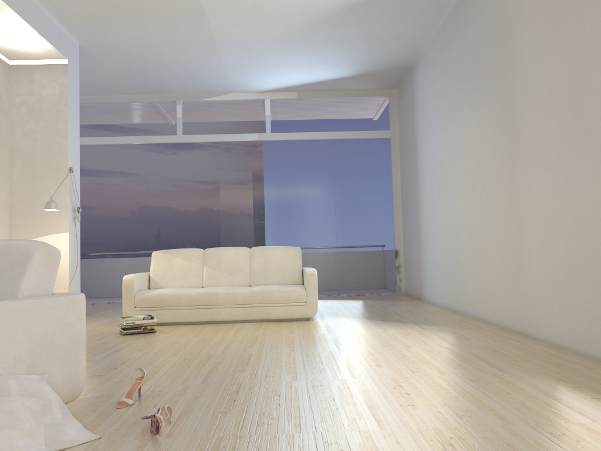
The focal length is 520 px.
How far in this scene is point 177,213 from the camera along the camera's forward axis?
14.4 m

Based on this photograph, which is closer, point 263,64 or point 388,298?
point 263,64

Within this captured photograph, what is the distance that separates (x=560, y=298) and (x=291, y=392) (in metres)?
2.25

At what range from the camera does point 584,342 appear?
354cm

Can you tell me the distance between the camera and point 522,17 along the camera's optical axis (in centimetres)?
433

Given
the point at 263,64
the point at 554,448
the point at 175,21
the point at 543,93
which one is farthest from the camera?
the point at 263,64

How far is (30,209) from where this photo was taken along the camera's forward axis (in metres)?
6.33

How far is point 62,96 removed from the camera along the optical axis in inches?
253

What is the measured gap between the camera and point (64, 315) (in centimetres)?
244

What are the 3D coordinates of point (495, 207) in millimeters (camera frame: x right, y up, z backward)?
(1867, 172, -4996)

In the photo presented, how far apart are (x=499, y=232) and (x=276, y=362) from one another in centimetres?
258

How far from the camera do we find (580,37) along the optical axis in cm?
349

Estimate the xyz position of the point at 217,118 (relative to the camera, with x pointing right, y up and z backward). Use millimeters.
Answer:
(-1662, 2131, -10413)

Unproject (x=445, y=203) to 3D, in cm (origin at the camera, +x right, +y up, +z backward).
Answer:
(182, 28, -655)

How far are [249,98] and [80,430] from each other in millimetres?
7557

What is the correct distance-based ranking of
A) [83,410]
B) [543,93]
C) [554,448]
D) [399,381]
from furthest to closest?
[543,93] > [399,381] > [83,410] > [554,448]

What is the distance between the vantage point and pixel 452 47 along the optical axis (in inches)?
240

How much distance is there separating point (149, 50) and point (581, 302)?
6078 mm

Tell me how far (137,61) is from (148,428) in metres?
6.39

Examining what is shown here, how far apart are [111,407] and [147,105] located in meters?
7.67

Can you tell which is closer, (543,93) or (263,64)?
(543,93)

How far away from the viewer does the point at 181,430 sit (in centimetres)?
224
